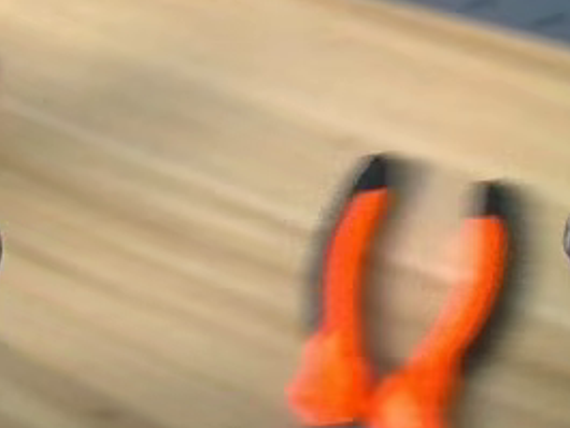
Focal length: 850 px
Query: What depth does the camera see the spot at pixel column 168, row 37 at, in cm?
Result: 33.3 centimeters
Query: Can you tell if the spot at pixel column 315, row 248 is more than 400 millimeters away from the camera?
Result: no
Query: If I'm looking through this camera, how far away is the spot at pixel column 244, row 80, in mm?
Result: 318 millimeters
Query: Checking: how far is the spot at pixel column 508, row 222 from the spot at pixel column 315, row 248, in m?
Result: 0.062 meters
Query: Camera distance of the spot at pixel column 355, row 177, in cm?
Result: 28.2 centimeters
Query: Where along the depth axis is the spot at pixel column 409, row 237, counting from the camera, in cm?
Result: 27.7 centimeters
